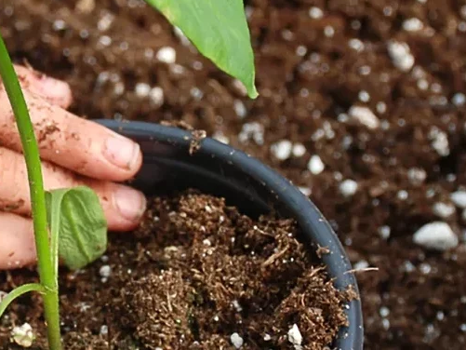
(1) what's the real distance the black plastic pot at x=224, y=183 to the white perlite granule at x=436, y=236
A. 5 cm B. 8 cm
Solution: B.
